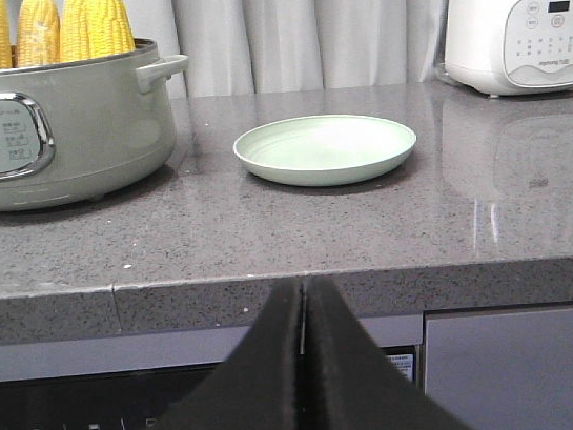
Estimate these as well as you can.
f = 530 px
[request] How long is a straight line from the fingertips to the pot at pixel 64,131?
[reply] 0.402 metres
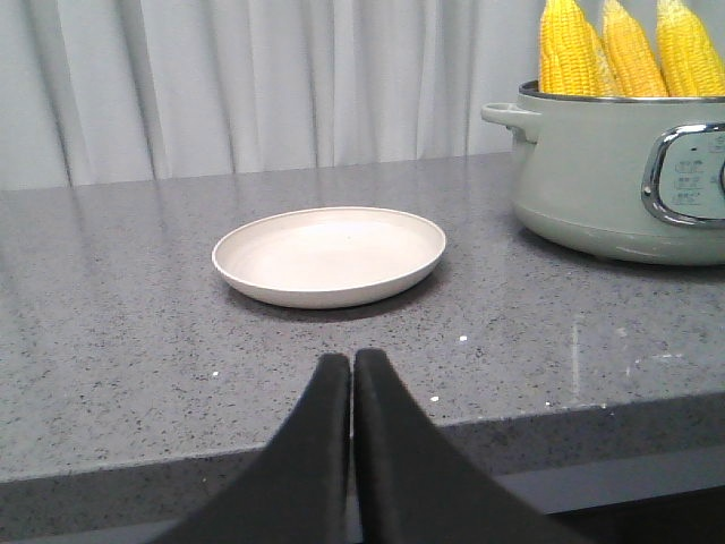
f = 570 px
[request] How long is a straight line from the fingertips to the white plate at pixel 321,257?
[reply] 0.387 metres
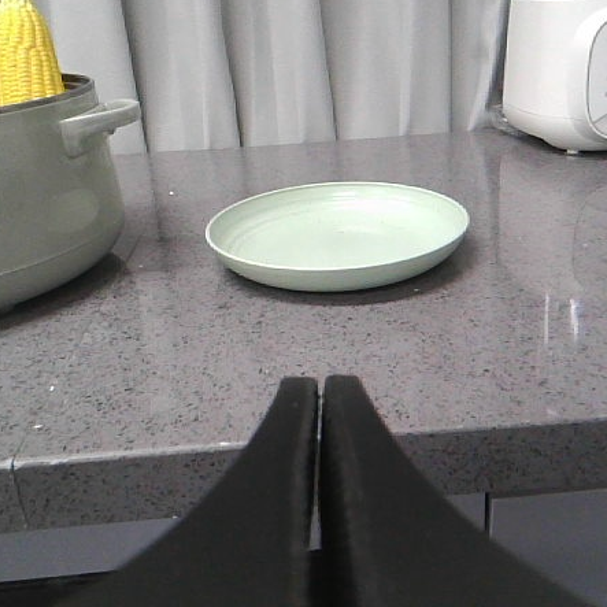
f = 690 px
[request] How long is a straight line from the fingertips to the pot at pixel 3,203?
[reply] 0.359 metres
